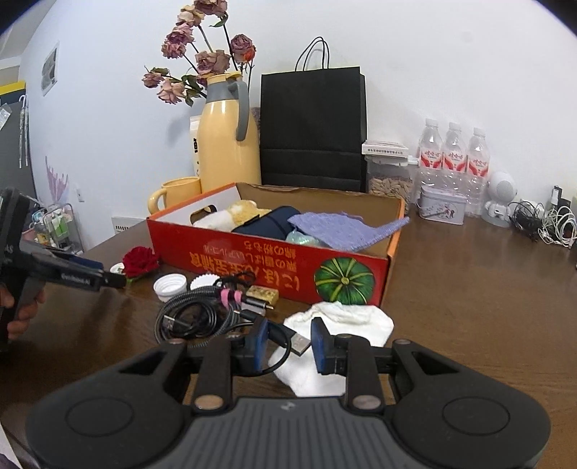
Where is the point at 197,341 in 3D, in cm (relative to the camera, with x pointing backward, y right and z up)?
(-23.5, -8.7, -7.7)

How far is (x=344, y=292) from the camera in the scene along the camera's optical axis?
0.255 metres

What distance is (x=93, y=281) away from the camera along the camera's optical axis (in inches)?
8.88

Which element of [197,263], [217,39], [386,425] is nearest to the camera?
[386,425]

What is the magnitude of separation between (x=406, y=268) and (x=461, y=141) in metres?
0.430

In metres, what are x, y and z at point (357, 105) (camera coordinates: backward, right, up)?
(-0.494, 0.146, 0.329)

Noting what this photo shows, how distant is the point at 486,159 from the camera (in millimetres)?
481

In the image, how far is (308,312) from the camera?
23.7cm

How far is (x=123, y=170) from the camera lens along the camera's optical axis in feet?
3.342

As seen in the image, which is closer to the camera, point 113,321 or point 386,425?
point 386,425

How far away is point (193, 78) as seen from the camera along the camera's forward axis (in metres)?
0.589

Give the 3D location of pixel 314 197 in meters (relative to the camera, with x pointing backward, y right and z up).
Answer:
(-0.468, 0.044, 0.110)

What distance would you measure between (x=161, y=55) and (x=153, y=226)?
864 millimetres

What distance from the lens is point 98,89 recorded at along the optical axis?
2.869ft

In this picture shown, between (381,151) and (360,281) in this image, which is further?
(381,151)

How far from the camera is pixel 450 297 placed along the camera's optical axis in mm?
283

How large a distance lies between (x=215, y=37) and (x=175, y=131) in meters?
0.373

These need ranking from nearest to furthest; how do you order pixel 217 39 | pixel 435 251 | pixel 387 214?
pixel 435 251 < pixel 387 214 < pixel 217 39

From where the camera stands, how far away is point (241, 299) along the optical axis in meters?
0.253

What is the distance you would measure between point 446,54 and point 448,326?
25.70 inches

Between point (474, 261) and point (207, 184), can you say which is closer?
point (474, 261)

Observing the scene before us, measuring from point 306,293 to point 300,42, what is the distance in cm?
68.7

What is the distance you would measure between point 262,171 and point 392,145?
325 mm
